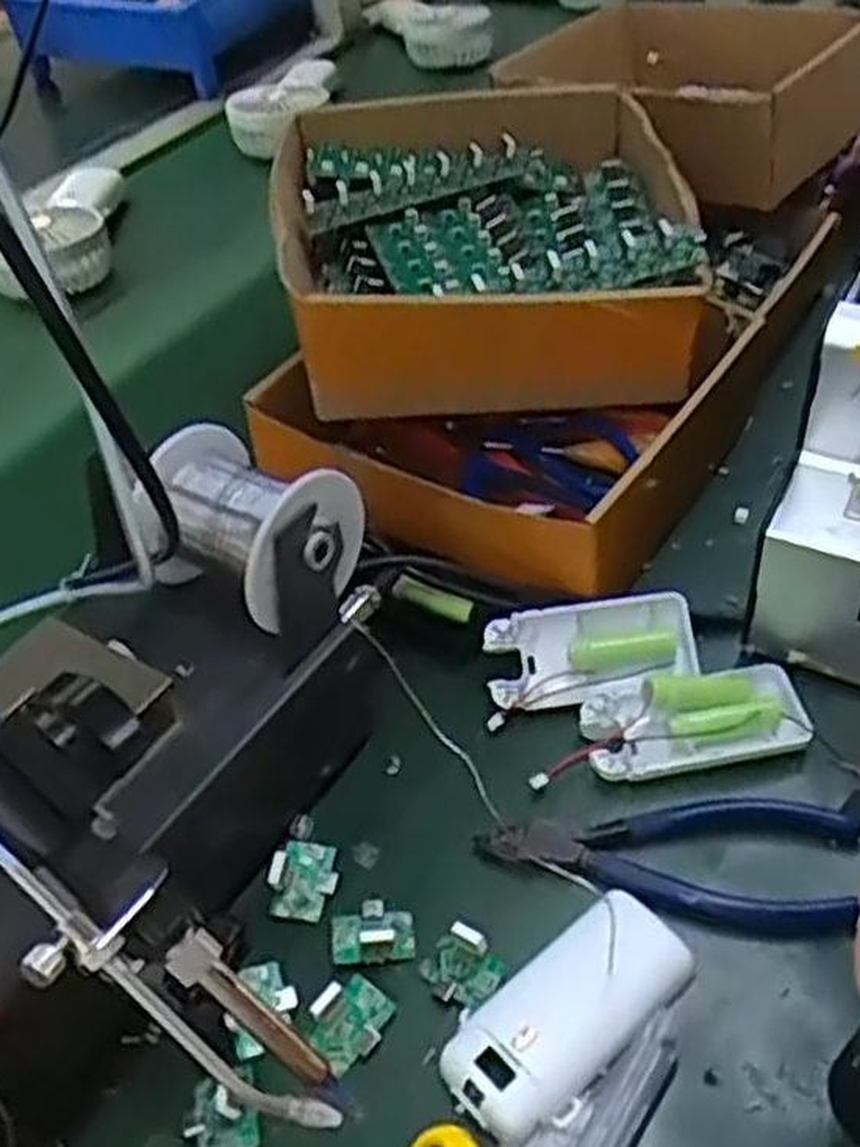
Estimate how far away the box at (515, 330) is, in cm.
58.9
